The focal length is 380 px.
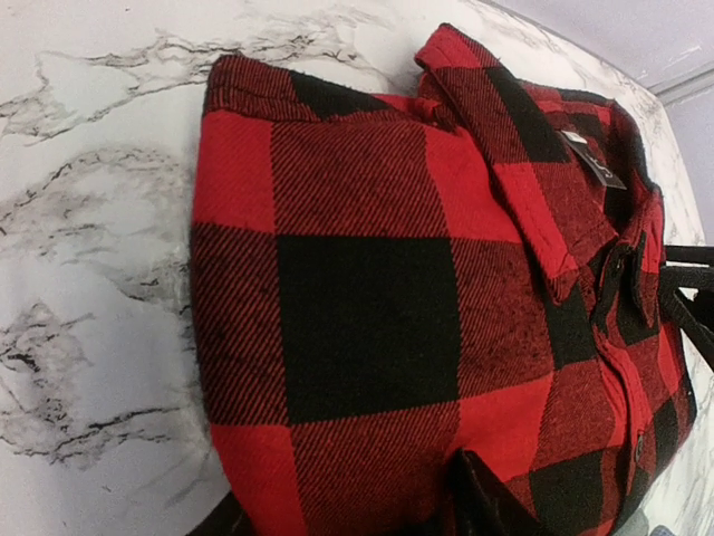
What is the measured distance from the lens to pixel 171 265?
9.3cm

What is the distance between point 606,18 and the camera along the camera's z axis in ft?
0.802

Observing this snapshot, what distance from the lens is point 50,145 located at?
7.9cm

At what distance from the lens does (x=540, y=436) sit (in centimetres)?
9.6

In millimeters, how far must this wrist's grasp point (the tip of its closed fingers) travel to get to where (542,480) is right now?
57

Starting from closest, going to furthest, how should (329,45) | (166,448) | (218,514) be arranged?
(218,514)
(166,448)
(329,45)

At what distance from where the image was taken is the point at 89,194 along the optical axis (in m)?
0.084

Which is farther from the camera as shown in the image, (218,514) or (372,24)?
(372,24)

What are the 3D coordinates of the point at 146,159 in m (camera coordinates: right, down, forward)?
(-0.063, -0.034, 0.093)

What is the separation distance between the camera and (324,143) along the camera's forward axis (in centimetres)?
7.9

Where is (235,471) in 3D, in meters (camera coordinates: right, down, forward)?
(-0.024, 0.037, 0.062)

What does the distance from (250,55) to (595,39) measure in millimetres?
356

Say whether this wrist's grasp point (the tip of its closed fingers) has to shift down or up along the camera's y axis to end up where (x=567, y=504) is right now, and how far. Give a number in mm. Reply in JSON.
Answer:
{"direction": "down", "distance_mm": 27}

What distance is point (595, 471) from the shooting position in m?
0.108

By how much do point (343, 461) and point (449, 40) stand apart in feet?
0.448

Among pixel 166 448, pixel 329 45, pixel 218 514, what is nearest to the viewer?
pixel 218 514

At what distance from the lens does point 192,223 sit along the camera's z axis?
0.220 ft

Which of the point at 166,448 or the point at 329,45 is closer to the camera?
the point at 166,448

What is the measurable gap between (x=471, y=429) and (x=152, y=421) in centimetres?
8.1

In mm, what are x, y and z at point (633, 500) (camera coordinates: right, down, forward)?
(118, 99, 115)

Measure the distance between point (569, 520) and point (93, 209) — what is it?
7.20 inches

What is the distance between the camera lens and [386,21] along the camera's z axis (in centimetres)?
14.5

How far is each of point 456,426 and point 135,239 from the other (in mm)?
94

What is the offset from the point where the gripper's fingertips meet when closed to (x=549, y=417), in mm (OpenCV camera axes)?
(54, -11, 4)

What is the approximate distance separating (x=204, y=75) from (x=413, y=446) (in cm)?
12.3

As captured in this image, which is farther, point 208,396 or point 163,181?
point 163,181

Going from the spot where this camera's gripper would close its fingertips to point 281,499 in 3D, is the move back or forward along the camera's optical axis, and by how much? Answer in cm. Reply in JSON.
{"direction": "back", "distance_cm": 3.0}
